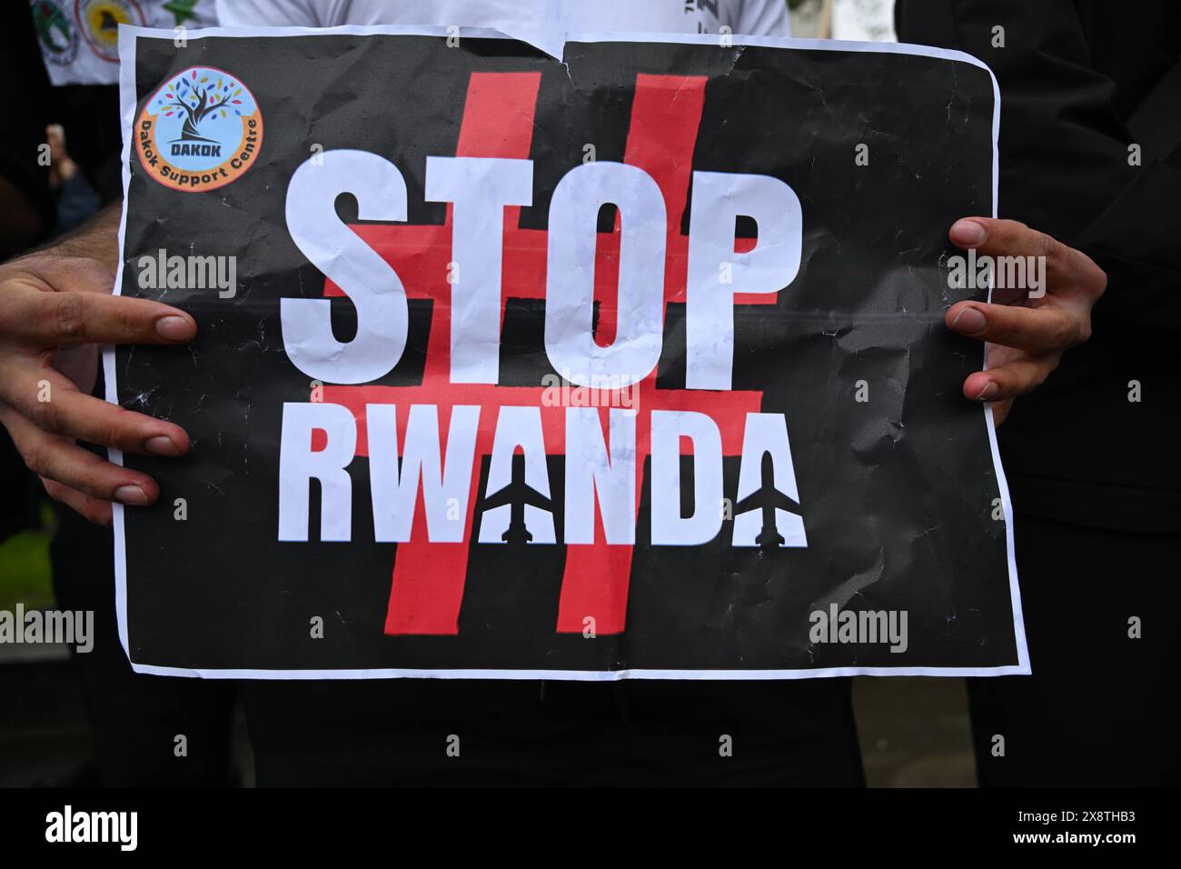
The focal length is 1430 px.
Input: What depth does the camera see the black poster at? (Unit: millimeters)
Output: 674 millimetres.
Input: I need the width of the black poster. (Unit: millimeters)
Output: 415 millimetres.
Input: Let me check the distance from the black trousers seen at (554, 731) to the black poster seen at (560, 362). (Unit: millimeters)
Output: 179 millimetres.
